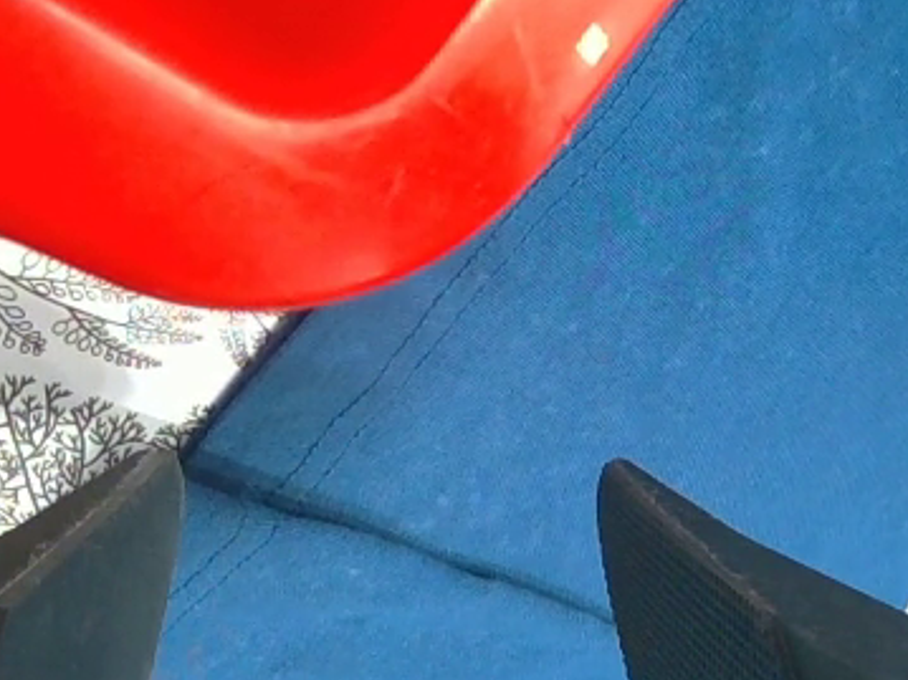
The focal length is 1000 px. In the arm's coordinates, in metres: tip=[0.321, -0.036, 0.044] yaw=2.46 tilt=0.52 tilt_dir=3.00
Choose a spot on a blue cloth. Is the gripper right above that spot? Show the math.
Blue cloth: at (878, 231)
Spot straight below the gripper: (311, 375)
Offset right in the picture ≈ 0.129 m
Offset up in the picture ≈ 0.000 m
Picture right, in the arm's axes = (cos(yaw), sin(yaw)) = (cos(2.46), sin(2.46)) = (-0.777, 0.630)
Picture up, in the arm's axes = (-sin(yaw), cos(yaw)) = (-0.630, -0.777)
Move = offset right × picture right + offset up × picture up = 0.129 × (-0.777, 0.630) + 0.000 × (-0.630, -0.777) = (-0.100, 0.081) m
New position = tip + move = (0.321, -0.036) + (-0.100, 0.081) = (0.221, 0.045) m
Distance to move = √((-0.100)² + 0.081²) = 0.129 m
Lined up (within 0.02 m)? 0.129 ≥ 0.02, so no
